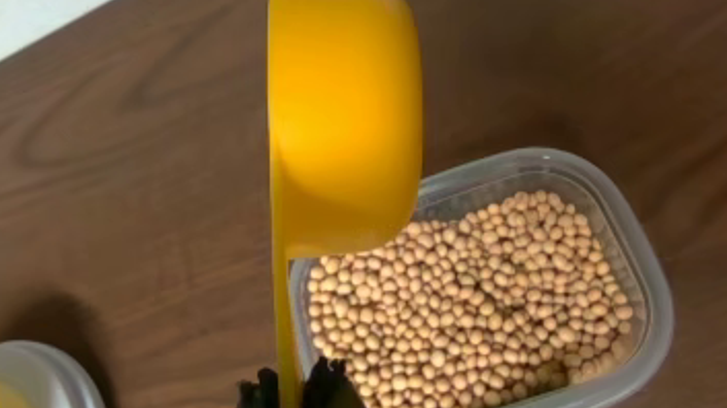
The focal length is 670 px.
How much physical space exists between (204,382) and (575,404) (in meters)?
0.219

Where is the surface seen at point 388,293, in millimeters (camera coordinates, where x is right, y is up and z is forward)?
(11, -43, 326)

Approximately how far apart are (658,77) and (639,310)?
0.518ft

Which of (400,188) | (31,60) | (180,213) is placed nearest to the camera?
(400,188)

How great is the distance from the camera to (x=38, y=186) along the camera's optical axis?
488mm

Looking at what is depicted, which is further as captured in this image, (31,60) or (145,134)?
(31,60)

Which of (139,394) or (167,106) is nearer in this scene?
(139,394)

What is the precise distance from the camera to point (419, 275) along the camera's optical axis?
329 mm

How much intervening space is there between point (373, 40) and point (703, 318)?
29.7 cm

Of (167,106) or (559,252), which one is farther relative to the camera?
(167,106)

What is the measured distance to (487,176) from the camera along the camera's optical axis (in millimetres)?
324

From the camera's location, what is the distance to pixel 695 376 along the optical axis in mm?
338

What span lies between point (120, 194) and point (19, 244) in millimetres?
92

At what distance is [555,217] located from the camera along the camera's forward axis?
33.3 centimetres

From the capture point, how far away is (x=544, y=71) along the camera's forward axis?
41.0 cm

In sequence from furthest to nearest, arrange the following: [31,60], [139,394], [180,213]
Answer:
1. [31,60]
2. [180,213]
3. [139,394]

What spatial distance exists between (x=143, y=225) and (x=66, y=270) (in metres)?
0.067

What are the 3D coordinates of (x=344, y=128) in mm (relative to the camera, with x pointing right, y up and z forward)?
(-3, 12, 106)

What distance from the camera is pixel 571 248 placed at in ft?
1.087

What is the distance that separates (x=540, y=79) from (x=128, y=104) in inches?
11.53

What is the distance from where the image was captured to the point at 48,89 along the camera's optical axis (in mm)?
518

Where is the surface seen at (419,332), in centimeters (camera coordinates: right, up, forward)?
(2.5, -6.0, 31.8)

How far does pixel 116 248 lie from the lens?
0.450 meters
